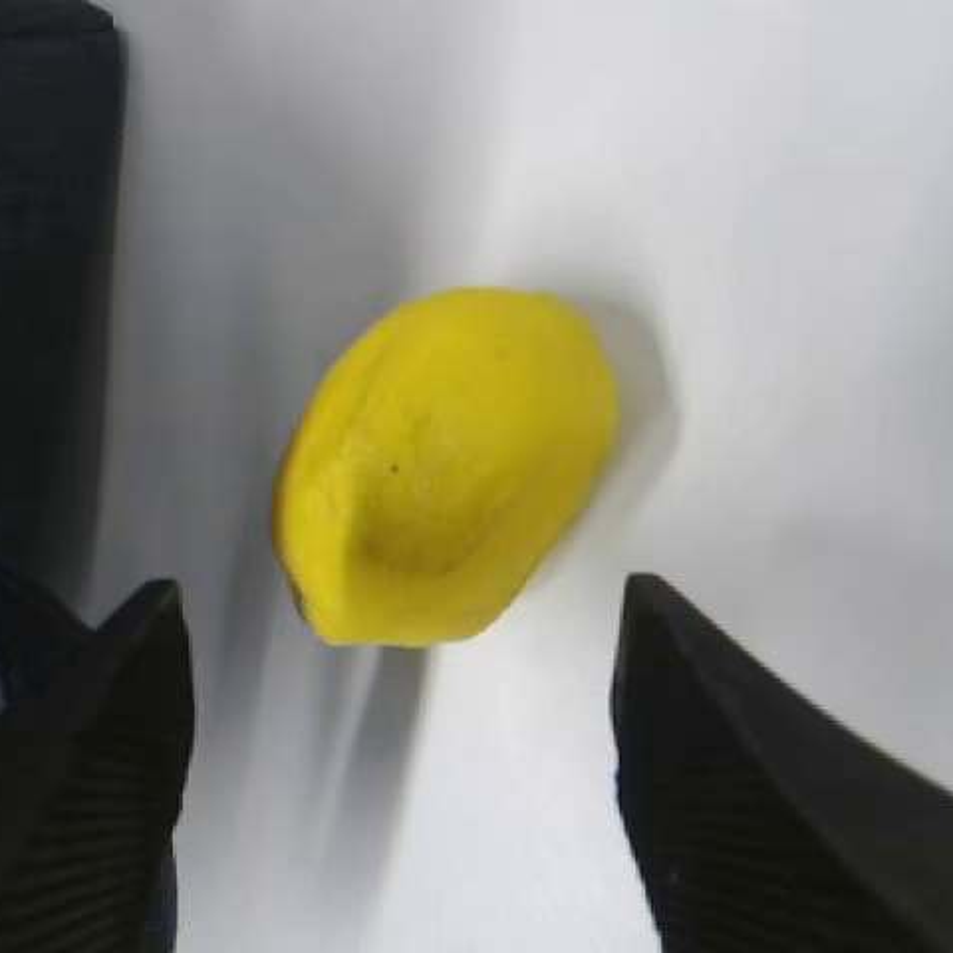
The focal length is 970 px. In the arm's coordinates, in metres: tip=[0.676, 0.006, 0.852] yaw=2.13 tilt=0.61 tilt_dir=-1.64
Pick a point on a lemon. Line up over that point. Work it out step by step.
Lemon: pixel (445, 465)
Where the gripper would land: (498, 587)
Gap right in the picture: about -0.004 m
Gap up in the picture: about 0.020 m
Picture right, in the arm's axes = (cos(yaw), sin(yaw)) = (cos(2.13), sin(2.13)) = (-0.531, 0.848)
Picture up, in the arm's axes = (-sin(yaw), cos(yaw)) = (-0.848, -0.531)
Move = gap right * picture right + gap up * picture up = -0.004 * (-0.531, 0.848) + 0.020 * (-0.848, -0.531) = (-0.015, -0.014) m
Goal = tip + move = (0.676, 0.006) + (-0.015, -0.014) = (0.661, -0.008) m
Distance to move = sqrt((-0.015)^2 + (-0.014)^2) = 0.021 m
Lined up before moving (within 0.02 m)? 0.021 >= 0.02, so no
